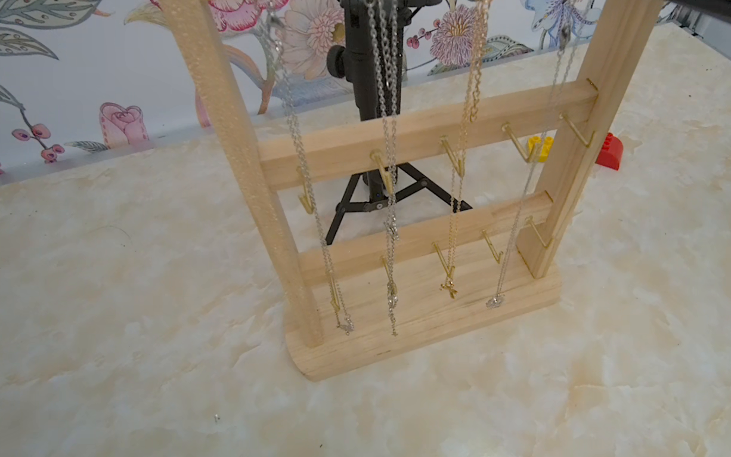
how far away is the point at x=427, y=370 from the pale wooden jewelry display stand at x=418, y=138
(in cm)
18.4 centimetres.
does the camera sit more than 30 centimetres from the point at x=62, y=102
Yes.
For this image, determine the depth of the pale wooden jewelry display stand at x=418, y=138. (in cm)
22.5 centimetres.
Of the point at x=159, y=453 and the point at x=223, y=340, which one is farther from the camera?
The point at x=223, y=340.
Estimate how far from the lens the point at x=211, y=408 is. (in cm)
32.4 centimetres.
